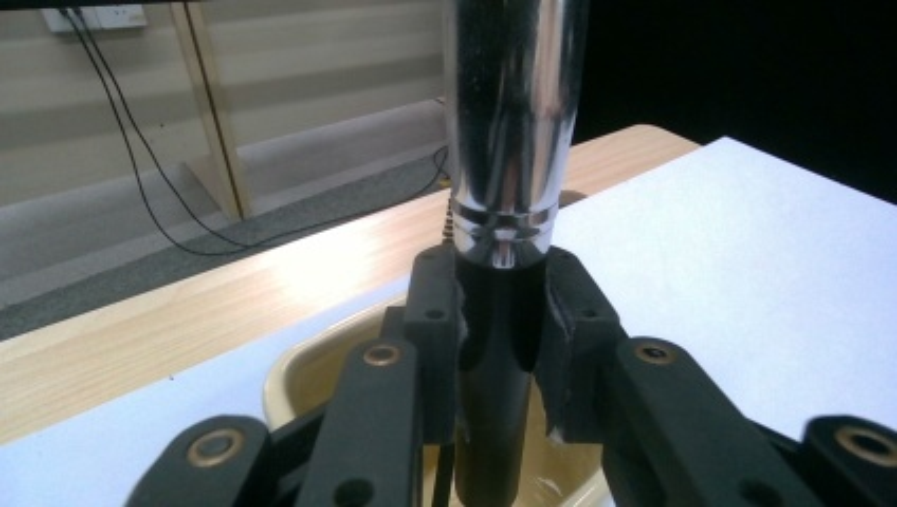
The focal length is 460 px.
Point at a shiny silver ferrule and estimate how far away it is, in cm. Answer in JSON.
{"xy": [515, 41], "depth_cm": 6.3}
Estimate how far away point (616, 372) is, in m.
0.07
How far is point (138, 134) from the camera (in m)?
1.06
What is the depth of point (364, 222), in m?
0.40
